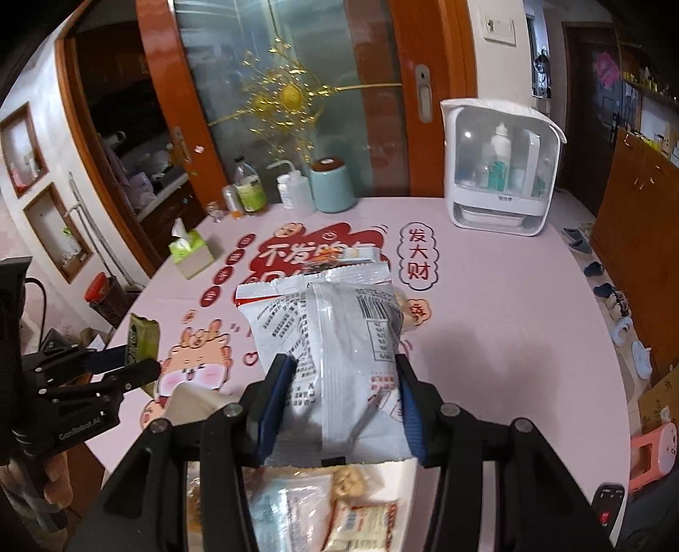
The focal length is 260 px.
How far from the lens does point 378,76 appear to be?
48.2cm

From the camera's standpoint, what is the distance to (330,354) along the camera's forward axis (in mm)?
99

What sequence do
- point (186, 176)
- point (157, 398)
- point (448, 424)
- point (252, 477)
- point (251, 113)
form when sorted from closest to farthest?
point (448, 424), point (252, 477), point (157, 398), point (251, 113), point (186, 176)

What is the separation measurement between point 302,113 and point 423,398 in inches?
29.11

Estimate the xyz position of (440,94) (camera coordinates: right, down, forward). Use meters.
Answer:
(0.244, -0.483, 0.463)

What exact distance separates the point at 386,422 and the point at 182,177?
1.960 m

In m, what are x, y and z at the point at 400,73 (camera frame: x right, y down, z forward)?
(0.148, -0.544, 0.460)

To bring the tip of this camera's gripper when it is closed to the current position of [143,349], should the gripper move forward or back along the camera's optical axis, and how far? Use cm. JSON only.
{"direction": "forward", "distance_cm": 2.9}

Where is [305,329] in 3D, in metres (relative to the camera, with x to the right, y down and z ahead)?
(-0.015, 0.016, 0.112)

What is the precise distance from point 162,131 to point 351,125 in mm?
1861

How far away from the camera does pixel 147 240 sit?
1154mm

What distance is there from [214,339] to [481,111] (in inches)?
26.94

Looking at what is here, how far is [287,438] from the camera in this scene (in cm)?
8.7

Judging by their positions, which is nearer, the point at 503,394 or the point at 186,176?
the point at 503,394

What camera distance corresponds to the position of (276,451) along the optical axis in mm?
86

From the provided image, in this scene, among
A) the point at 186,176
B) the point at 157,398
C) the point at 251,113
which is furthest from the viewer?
the point at 186,176

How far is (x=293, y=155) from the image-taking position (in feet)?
2.282

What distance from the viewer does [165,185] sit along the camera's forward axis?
4.381ft

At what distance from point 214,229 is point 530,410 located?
91.5cm

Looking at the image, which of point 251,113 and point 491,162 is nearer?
point 491,162

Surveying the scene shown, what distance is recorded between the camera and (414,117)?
0.535m

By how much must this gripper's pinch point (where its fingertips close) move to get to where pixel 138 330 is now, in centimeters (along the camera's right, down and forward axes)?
(-16.2, -0.7, 3.0)

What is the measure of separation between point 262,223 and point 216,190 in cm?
27.5

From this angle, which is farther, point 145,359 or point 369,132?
point 369,132

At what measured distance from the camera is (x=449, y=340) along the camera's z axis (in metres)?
0.370

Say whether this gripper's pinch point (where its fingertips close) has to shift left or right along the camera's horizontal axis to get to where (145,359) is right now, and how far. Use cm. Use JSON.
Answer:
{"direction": "left", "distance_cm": 15.3}

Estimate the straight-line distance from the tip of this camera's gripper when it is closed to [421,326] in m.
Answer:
0.295
